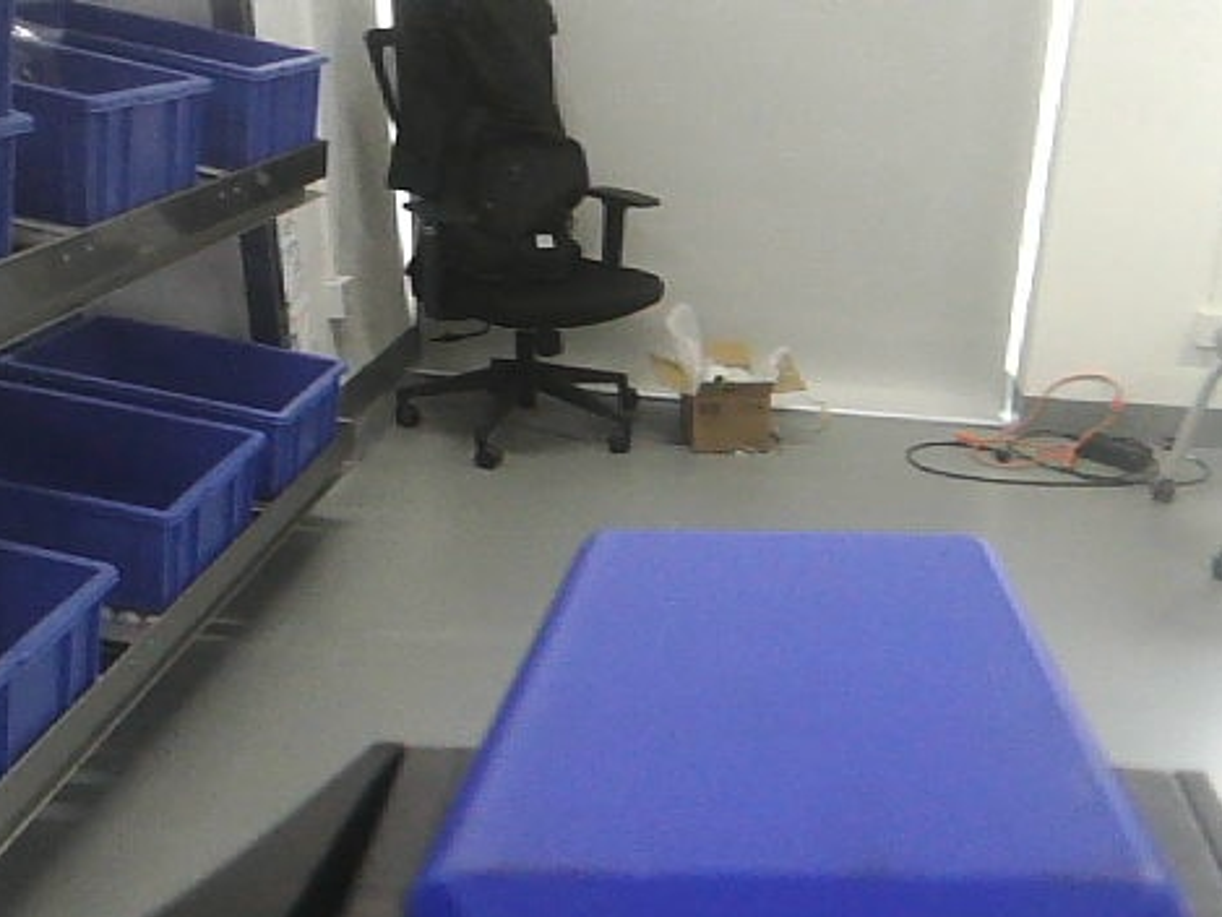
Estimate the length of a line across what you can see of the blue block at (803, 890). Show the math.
True size ≈ 4.2 cm
Edges: (412, 890), (1176, 890)
Size in pixels = 1176 - 412 = 764 px
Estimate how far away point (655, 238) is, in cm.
327.2
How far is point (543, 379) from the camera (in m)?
3.235
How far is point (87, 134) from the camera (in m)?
1.470
